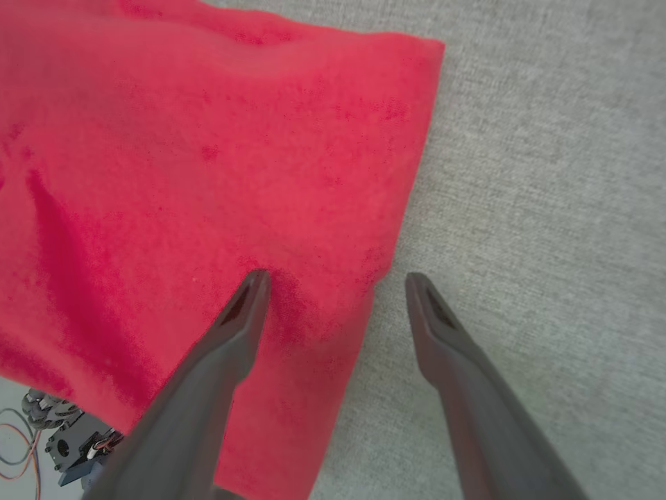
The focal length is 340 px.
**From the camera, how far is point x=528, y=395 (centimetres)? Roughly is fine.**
Approximately 11 cm

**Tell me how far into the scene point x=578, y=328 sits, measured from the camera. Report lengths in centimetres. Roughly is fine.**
Approximately 11 cm

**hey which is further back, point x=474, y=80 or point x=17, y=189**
Point x=17, y=189

